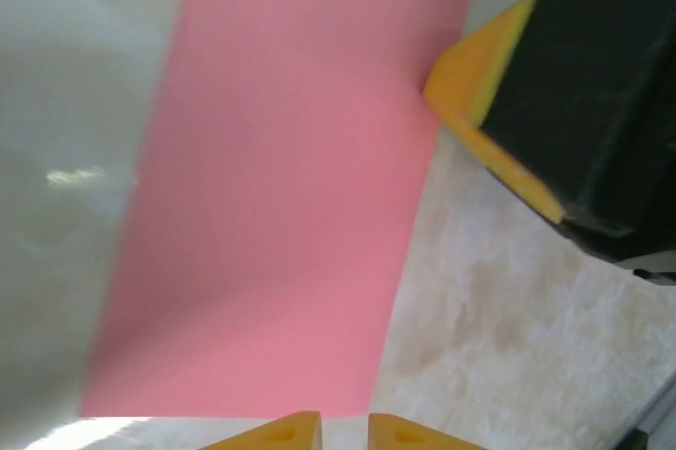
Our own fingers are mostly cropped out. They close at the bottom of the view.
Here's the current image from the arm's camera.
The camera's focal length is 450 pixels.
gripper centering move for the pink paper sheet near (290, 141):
16 mm left / 49 mm up
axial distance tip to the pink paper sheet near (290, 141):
63 mm
